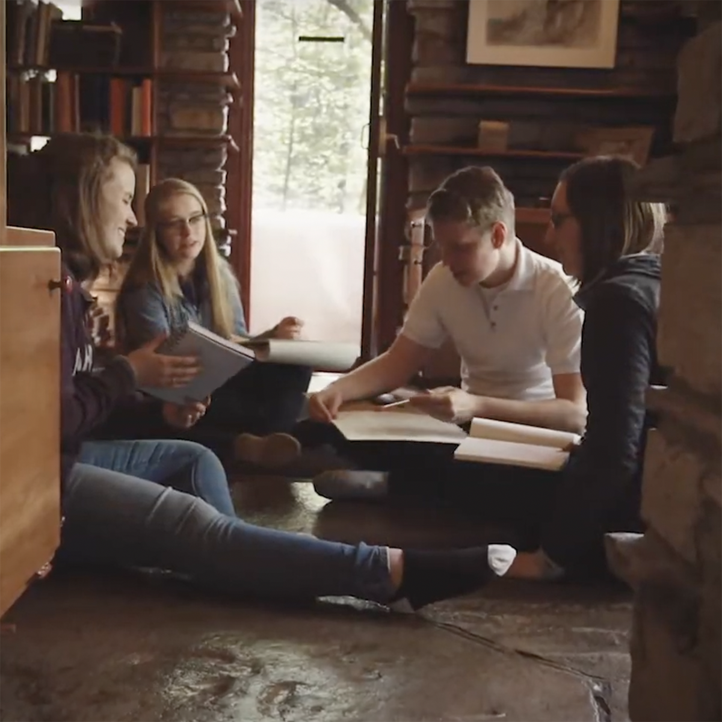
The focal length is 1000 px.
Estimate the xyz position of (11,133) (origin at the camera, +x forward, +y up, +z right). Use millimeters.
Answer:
(3998, 910, -1400)

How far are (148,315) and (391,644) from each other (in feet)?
3.65

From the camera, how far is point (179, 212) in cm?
245

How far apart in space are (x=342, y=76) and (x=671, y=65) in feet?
5.26

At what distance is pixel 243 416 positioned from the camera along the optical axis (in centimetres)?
253

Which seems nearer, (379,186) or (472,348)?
(472,348)

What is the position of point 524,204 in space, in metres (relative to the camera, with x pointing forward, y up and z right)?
(4.12, 0.65, 0.67)

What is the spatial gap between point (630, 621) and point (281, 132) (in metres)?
3.80

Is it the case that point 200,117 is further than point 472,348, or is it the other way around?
point 200,117

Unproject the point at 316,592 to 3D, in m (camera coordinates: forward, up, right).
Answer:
(1.59, -0.37, -0.07)

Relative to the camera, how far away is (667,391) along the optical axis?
3.49ft

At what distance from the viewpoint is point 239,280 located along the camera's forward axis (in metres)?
4.62

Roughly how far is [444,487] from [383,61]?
8.49 ft

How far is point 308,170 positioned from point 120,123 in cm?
122

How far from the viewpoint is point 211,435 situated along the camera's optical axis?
2566 mm

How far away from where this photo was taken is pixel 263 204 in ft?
16.6

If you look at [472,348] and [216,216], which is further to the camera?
[216,216]

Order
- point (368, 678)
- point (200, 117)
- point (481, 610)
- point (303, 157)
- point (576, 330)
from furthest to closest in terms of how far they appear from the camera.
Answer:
point (303, 157) > point (200, 117) > point (576, 330) > point (481, 610) > point (368, 678)

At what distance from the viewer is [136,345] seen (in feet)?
7.60

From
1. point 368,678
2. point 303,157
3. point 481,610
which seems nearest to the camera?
point 368,678

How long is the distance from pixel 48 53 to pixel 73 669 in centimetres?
317

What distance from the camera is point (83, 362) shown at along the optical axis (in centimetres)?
155

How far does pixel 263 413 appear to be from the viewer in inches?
98.8
